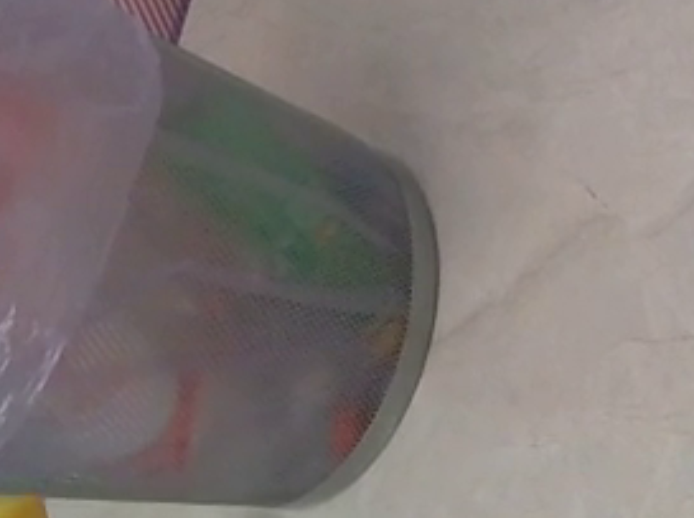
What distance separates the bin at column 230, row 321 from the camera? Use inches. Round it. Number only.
17

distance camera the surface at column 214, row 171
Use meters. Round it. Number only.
0.43

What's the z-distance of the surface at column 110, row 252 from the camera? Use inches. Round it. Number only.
15

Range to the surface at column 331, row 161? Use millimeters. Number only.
498

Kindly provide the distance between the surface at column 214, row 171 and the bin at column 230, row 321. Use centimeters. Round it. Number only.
7

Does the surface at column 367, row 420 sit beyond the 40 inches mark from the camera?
no

